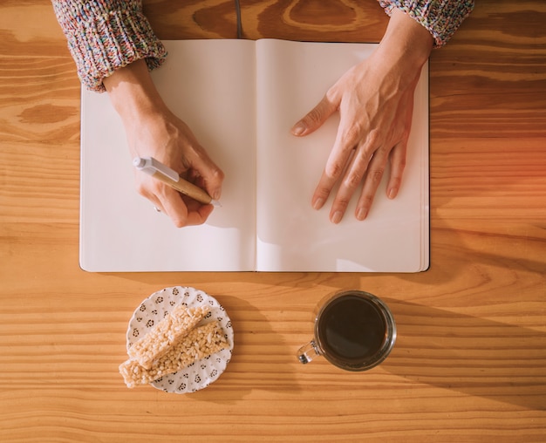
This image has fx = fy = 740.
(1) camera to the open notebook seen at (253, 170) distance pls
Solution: 0.804 meters
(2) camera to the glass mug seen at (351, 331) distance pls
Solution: 0.791 meters
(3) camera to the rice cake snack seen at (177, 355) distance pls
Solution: 0.793 meters
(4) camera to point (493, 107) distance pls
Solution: 0.820 meters
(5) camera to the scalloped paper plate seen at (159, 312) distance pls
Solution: 0.806 meters
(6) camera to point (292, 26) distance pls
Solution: 0.817 meters
